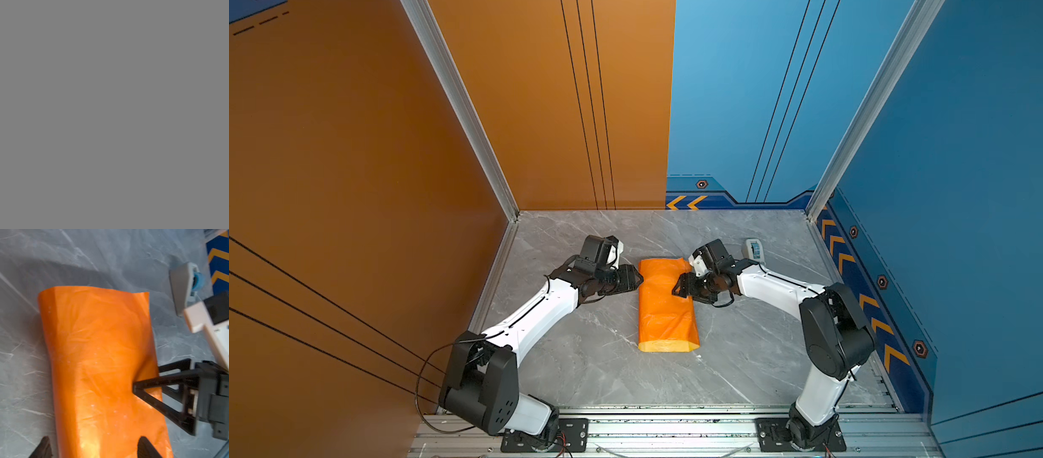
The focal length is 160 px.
whats the distance gripper tips -> the small white-grey tape dispenser at <183, 286>
In mm, please.
approximately 435 millimetres
For a straight-on approach to the paper at <100, 354>, what lateral and vertical repositioning does the gripper need first? In mm, please.
8 millimetres right / 6 millimetres up
Depth estimate for the paper at <100, 354>, please. In mm, please.
approximately 186 millimetres
